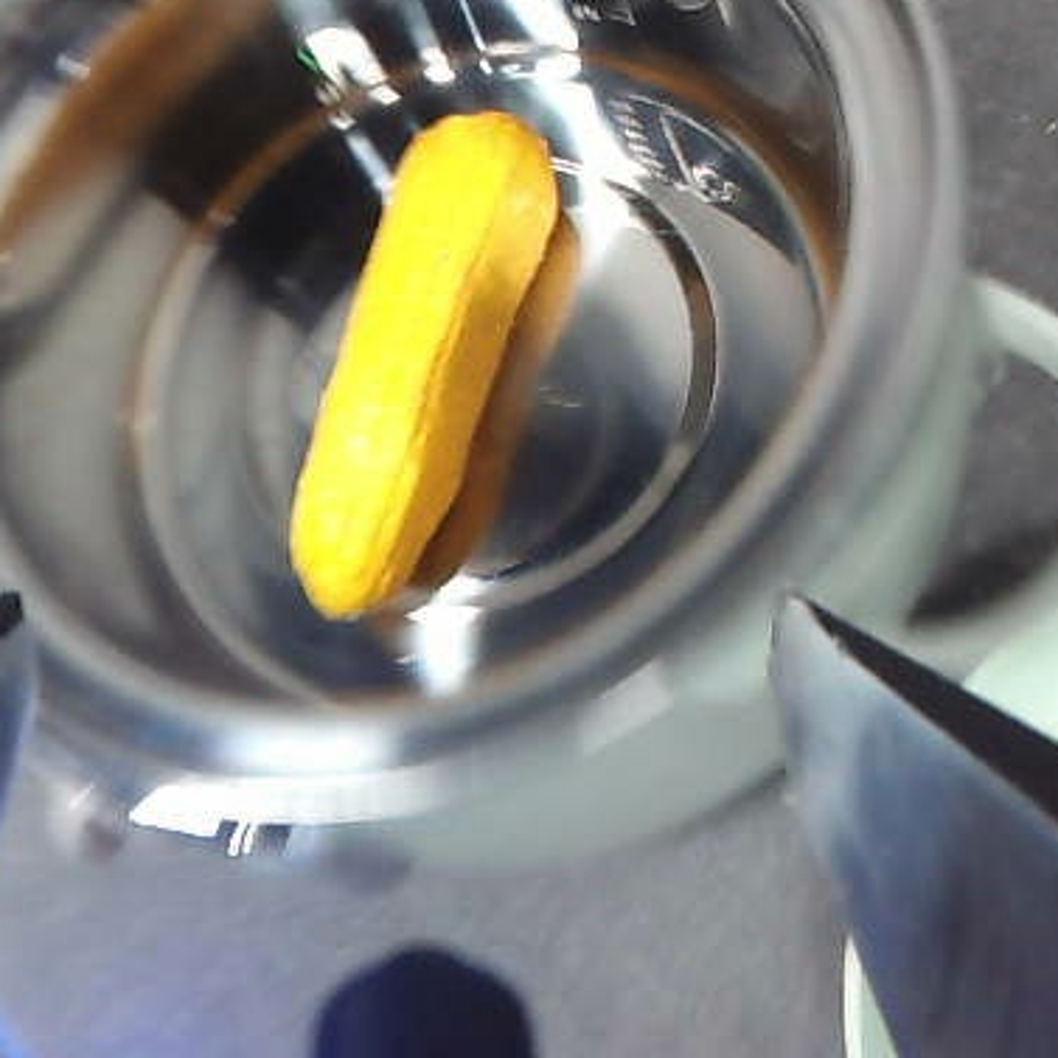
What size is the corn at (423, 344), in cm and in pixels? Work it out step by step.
Actual span ≈ 12.8 cm
Edge pixels: (328, 615), (505, 115)
Span in pixels = sqrt((505 - 328)^2 + (615 - 115)^2) = 530 px
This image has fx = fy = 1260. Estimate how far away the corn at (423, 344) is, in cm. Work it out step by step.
Distance = focal length * actual span / span in pixels = 1260 * 12.8 / 530 = 30.4 cm
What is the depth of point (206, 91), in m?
0.321
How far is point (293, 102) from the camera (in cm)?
33.2
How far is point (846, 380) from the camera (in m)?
0.212
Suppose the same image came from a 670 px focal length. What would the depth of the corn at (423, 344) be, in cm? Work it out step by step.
Distance = focal length * actual span / span in pixels = 670 * 12.8 / 530 = 16.2 cm
